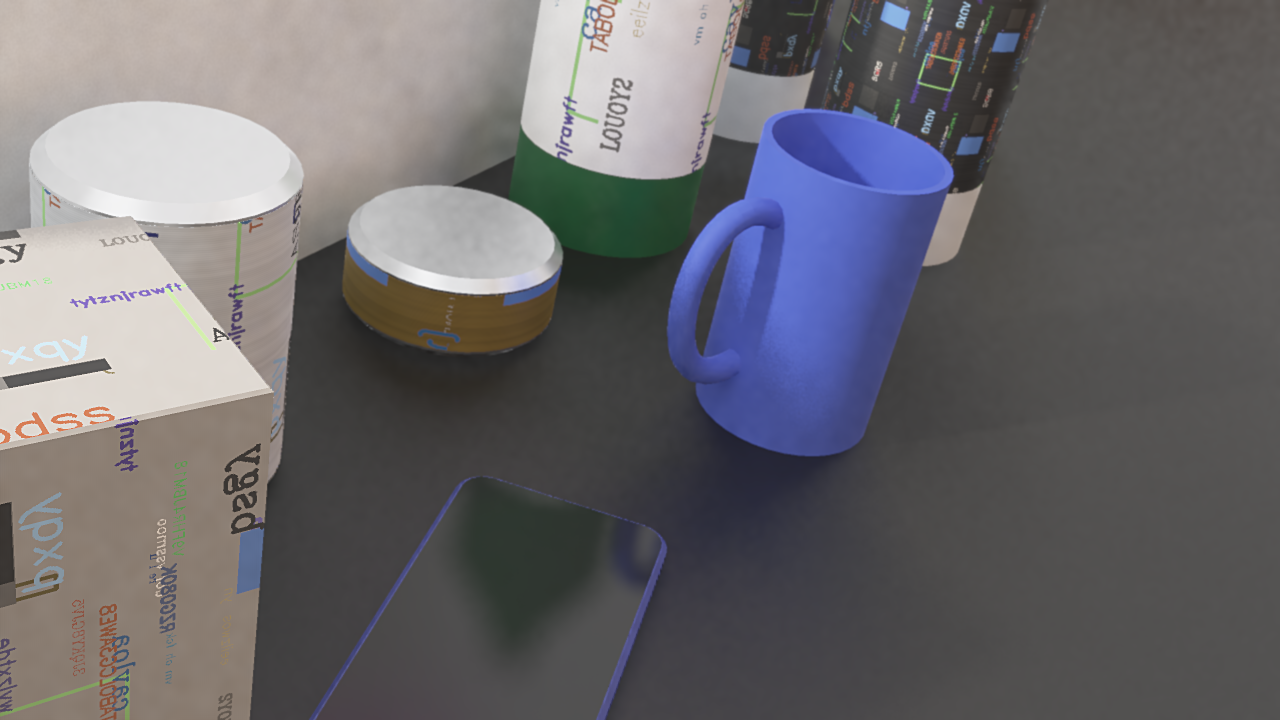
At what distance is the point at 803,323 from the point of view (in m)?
0.50

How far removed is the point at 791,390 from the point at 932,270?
0.676 feet

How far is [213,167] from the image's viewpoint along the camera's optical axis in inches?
15.46

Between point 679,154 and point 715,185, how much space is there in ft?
0.36

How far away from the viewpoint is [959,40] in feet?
2.06

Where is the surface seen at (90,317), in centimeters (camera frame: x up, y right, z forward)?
(0.9, -11.5, 29.3)

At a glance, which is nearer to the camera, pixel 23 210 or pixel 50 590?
pixel 50 590

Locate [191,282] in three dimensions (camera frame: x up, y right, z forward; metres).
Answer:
(0.021, -0.122, 0.381)

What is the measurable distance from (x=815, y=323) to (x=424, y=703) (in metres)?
0.20

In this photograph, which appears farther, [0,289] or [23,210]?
[23,210]

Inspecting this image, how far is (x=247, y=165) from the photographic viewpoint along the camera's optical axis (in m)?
0.40

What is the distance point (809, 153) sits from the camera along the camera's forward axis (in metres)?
0.53

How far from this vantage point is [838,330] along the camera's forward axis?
1.640 feet

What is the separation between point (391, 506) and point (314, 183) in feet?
0.56

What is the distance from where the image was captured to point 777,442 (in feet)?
1.73

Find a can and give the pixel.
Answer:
(451, 270)

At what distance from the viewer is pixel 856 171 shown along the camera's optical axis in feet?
1.76
